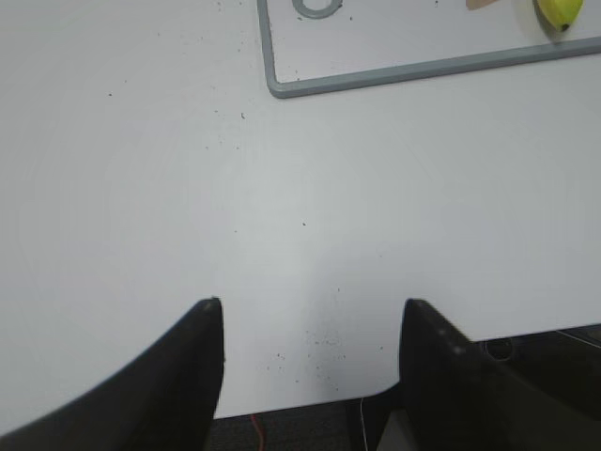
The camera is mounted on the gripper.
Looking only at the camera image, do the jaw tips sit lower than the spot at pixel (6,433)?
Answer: No.
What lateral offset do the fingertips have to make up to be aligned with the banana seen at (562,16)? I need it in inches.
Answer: 6.9 inches right to line up with the banana seen at (562,16).
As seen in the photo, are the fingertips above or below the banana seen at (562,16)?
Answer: The fingertips appear below the banana seen at (562,16) in the photo.
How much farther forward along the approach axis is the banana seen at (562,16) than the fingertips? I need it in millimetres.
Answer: Roughly 246 millimetres.
